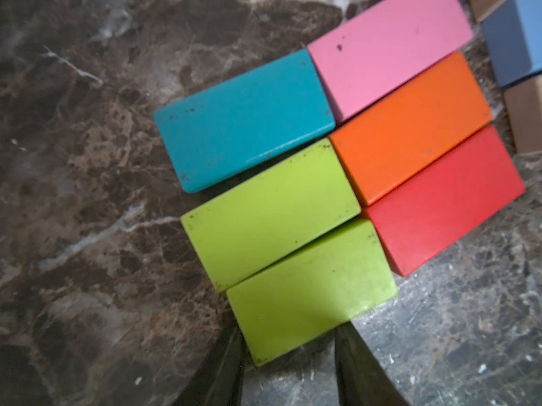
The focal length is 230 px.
i need the depth for the surface at (211, 256)
Give it in cm. Roughly is fine. -> 8 cm.
camera to the surface at (483, 138) distance pls
Give it in cm. Roughly is fine. -> 8 cm.
Camera-to-surface at (473, 107) range? Give it in cm. Roughly is fine. -> 8 cm.
